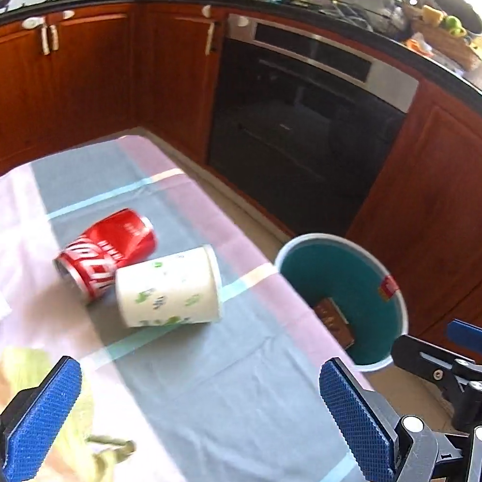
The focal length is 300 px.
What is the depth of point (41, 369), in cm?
19.4
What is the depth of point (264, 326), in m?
0.28
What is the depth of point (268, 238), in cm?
104.6
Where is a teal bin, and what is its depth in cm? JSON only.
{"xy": [321, 264], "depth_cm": 48.5}
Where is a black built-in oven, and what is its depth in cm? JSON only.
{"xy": [308, 118], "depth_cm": 66.0}
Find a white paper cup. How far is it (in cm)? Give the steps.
Position in the image: (176, 289)
Edge pixels: (118, 304), (220, 280)
Apparent size = √((220 − 118)² + (304 − 280)²) = 105 px
True size ≈ 8.4 cm
Depth = focal length × true size ÷ apparent size = 300 × 8.4 ÷ 105 = 24.0 cm
